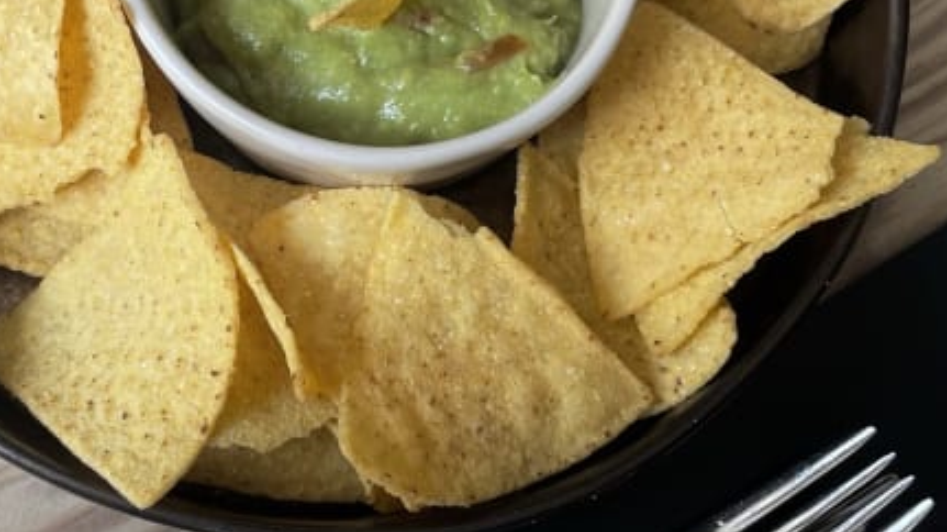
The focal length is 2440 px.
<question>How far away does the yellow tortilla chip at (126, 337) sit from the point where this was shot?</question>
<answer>Roughly 498mm.</answer>
